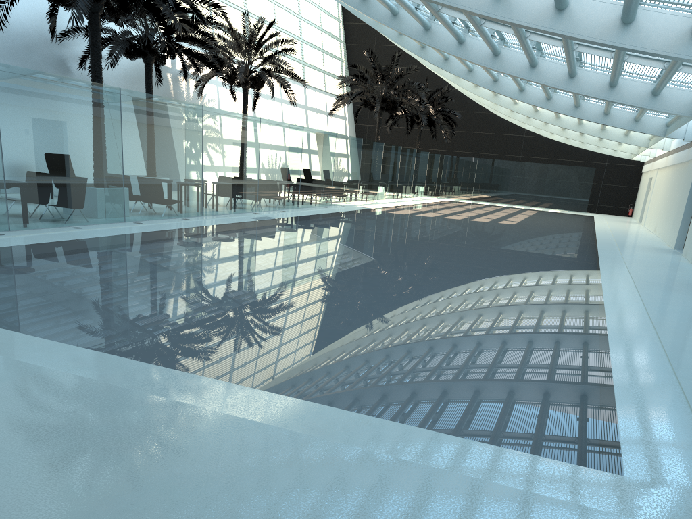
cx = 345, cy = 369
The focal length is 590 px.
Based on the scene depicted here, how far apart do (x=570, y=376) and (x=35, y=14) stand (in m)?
19.6

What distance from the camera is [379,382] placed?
15.7 ft

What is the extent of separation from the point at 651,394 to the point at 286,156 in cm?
1602

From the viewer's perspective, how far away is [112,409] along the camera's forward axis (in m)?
3.76

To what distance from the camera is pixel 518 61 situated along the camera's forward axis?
47.4 ft

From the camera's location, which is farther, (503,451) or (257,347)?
(257,347)

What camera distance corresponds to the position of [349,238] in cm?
1375

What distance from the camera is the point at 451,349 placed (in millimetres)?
5869

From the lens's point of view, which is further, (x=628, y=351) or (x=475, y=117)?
(x=475, y=117)

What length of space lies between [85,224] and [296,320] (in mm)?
7423

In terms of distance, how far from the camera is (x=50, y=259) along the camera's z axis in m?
8.42

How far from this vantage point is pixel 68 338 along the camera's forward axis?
16.9ft

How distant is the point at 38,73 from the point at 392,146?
66.6 feet

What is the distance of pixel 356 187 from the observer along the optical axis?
979 inches

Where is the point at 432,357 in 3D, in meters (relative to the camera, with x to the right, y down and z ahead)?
(0.81, -0.11, 5.56)

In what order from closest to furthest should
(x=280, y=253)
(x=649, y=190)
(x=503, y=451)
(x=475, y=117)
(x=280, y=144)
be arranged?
(x=503, y=451), (x=280, y=253), (x=280, y=144), (x=649, y=190), (x=475, y=117)

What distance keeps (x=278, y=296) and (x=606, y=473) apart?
15.7 ft

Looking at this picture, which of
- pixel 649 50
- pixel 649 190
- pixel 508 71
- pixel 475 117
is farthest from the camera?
pixel 475 117

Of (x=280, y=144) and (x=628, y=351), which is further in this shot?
(x=280, y=144)

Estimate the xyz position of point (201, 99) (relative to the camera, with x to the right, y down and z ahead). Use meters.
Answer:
(-6.10, -11.37, 24.80)

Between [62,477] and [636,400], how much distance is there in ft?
14.1

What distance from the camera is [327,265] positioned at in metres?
9.92

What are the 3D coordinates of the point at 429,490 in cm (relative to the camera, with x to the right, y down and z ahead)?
(45, 65, 315)
